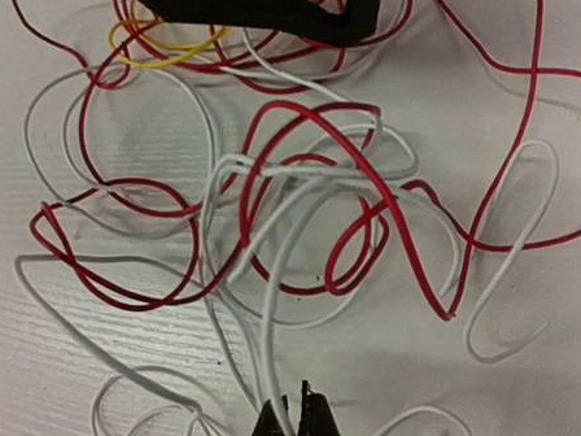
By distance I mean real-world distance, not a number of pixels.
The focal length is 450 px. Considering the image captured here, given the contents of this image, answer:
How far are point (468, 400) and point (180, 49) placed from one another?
0.17 metres

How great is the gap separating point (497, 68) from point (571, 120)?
0.118 ft

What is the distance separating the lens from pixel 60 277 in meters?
0.15

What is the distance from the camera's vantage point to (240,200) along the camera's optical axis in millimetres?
150

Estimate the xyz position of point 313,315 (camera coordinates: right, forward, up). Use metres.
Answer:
(0.007, 0.142, -0.032)

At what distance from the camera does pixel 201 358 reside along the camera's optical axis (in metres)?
0.14

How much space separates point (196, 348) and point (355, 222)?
0.07m

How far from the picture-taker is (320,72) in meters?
0.16

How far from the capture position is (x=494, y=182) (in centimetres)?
14.4

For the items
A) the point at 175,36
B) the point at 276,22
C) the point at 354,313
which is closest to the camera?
the point at 276,22

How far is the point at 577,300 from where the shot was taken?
0.439 ft

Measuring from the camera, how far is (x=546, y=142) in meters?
0.14

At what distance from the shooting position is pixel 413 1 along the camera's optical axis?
16.0 cm

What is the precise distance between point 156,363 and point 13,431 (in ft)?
0.24

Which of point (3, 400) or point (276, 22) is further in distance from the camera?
point (3, 400)

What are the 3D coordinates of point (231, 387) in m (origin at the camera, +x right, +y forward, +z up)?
(-0.019, 0.139, -0.056)

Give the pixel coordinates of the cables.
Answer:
(306, 214)

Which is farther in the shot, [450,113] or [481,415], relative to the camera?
[450,113]
